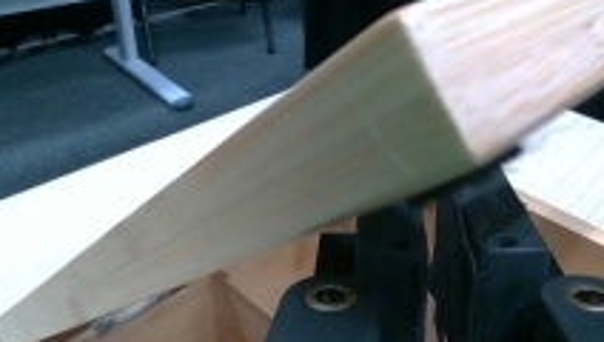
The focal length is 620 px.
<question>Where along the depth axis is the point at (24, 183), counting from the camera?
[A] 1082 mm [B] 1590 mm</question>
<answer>B</answer>
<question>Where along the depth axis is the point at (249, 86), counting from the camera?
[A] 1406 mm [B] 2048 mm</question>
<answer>B</answer>
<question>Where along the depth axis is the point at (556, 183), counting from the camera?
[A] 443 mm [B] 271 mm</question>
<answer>A</answer>
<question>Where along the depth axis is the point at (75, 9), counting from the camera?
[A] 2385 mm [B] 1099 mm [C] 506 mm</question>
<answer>A</answer>
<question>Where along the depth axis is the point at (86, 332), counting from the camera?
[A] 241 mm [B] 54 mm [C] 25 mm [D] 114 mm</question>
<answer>A</answer>
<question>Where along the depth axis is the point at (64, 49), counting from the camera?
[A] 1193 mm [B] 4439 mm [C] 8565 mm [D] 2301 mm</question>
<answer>D</answer>
